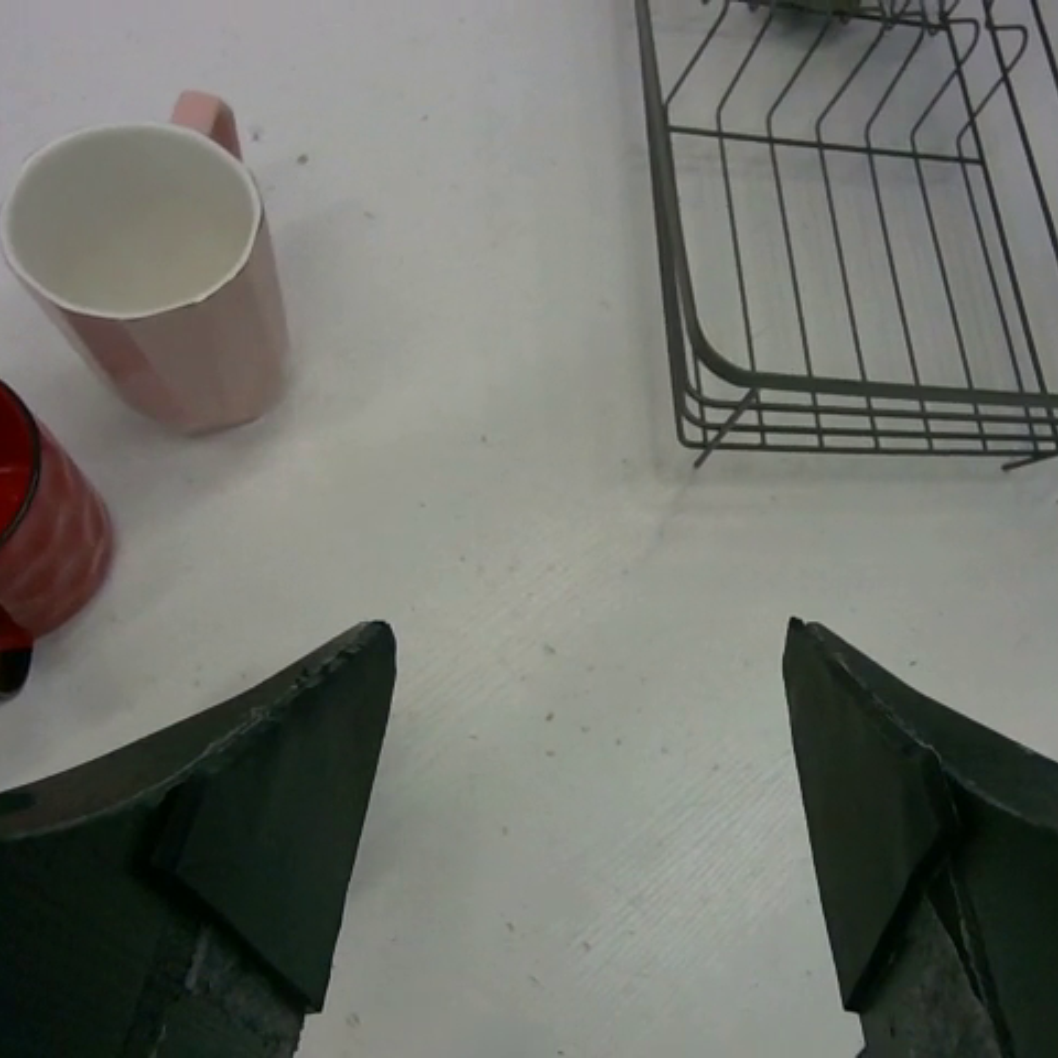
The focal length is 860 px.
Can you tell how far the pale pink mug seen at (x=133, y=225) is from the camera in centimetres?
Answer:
roughly 31.8 centimetres
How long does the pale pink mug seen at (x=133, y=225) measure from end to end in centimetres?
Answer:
roughly 11.7 centimetres
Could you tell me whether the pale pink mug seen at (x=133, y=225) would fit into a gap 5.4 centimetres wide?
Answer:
no
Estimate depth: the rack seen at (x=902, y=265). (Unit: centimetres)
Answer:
roughly 49.5 centimetres
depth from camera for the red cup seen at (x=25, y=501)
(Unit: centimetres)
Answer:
roughly 27.7 centimetres
